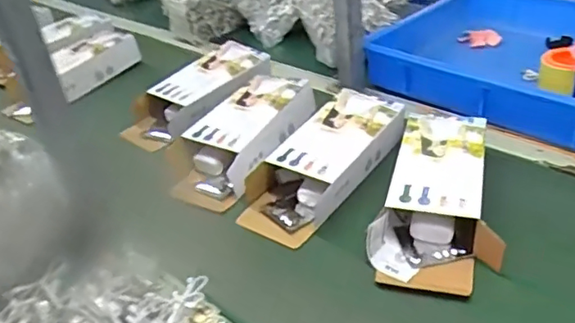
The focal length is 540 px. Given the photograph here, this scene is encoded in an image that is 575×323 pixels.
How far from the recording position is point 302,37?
1.014m

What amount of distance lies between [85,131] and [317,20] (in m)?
0.469

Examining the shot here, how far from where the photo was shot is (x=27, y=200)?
607 mm

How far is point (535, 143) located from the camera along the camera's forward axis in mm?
691

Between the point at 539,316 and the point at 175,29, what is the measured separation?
0.835m

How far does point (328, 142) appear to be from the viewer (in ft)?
2.204

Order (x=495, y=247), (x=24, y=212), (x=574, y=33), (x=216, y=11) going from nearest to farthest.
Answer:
(x=495, y=247)
(x=24, y=212)
(x=574, y=33)
(x=216, y=11)

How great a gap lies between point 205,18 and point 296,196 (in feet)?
1.775

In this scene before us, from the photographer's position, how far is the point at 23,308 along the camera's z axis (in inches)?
20.31

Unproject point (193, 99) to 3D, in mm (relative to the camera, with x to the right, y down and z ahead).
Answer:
(-140, -92, 808)

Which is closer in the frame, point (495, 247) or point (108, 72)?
point (495, 247)

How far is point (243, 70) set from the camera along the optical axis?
87.3 centimetres

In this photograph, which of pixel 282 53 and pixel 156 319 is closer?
pixel 156 319

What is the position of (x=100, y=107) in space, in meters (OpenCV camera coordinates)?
(-0.345, -0.099, 1.002)

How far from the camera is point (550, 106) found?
0.662 m

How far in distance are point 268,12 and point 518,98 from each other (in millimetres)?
527

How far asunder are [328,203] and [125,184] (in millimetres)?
595

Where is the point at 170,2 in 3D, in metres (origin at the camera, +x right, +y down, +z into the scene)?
(-0.221, -0.301, 1.029)

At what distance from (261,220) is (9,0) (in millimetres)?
339

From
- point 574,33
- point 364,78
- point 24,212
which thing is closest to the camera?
point 24,212

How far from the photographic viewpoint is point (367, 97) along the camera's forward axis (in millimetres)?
734

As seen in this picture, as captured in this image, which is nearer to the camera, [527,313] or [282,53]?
[527,313]

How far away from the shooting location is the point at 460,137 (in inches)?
25.58
